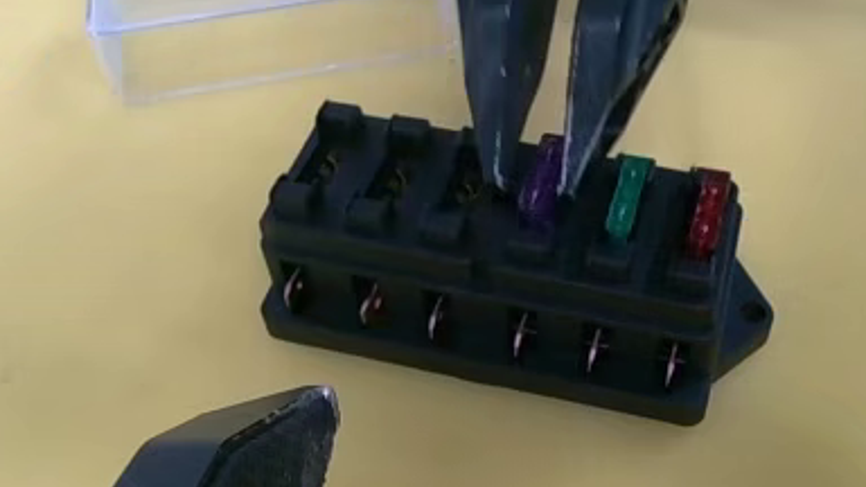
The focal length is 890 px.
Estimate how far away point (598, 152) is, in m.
0.170
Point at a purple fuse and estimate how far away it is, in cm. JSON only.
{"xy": [537, 201], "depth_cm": 16.9}
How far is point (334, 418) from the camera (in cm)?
10.6
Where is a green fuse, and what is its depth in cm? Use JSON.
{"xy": [637, 167], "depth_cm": 16.9}
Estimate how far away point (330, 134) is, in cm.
18.6
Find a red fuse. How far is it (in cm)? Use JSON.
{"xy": [707, 217], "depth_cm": 16.3}
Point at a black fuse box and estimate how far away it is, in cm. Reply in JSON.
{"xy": [407, 262], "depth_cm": 17.4}
